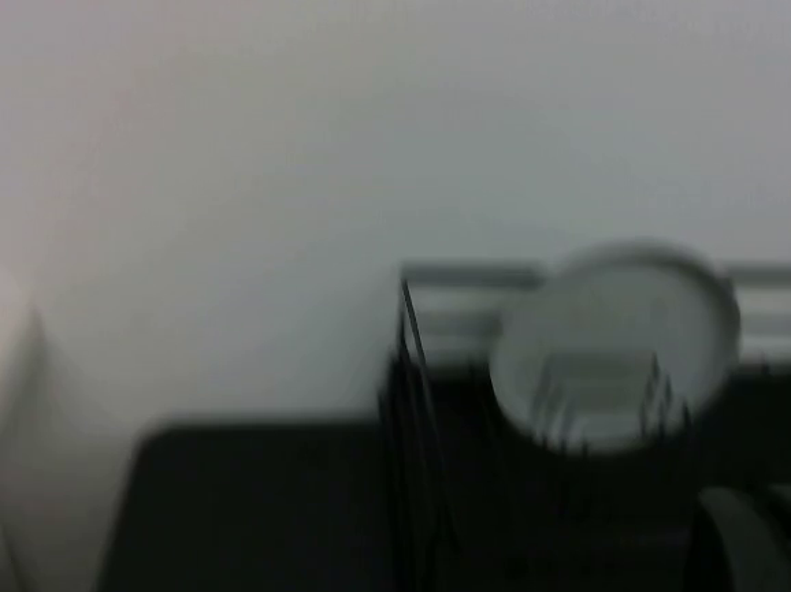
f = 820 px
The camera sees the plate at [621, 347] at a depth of 65.3 cm.
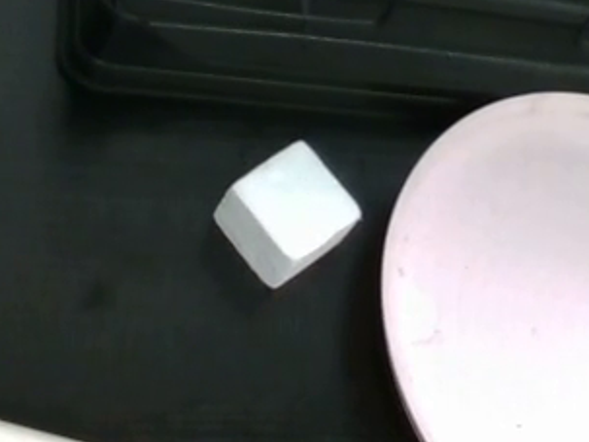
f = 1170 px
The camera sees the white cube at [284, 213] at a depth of 40.4 cm.
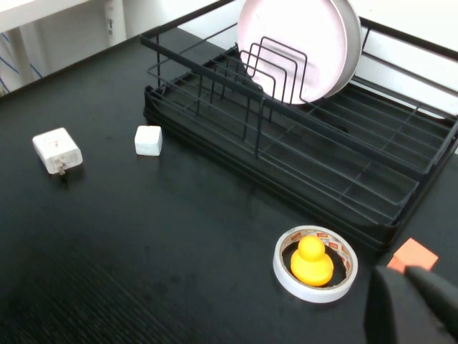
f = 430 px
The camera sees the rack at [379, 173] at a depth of 64.6 cm.
